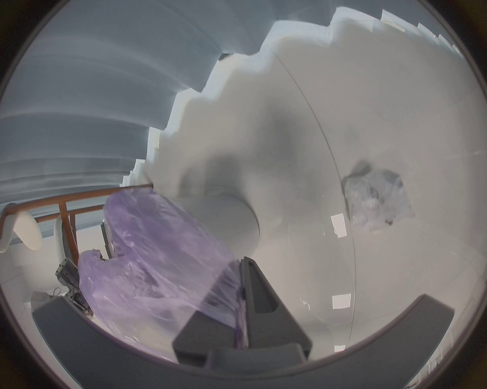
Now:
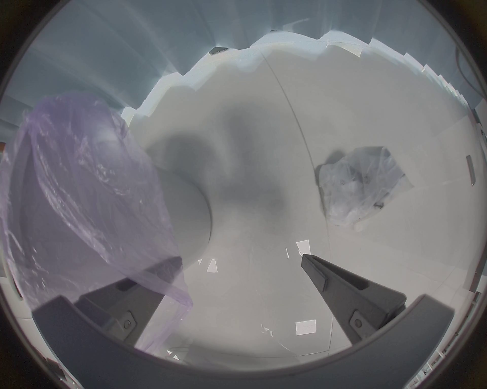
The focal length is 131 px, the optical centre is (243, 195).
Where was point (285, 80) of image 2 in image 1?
[308, 87]
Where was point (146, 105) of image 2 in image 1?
[172, 123]
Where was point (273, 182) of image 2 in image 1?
[306, 195]
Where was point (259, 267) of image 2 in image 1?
[297, 258]
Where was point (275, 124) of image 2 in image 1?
[304, 140]
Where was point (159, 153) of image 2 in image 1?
[201, 171]
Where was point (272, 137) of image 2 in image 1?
[302, 154]
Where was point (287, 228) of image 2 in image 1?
[319, 229]
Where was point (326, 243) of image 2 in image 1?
[349, 240]
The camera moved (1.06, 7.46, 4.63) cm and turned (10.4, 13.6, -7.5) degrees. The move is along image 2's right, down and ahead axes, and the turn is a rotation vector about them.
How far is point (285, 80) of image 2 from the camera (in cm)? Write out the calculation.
Same point in image 1: (308, 87)
Lens distortion: too large to triangulate
Depth ≈ 19.9 cm
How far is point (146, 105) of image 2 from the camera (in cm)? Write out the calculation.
Same point in image 1: (172, 123)
Lens distortion: too large to triangulate
Depth ≈ 31.3 cm
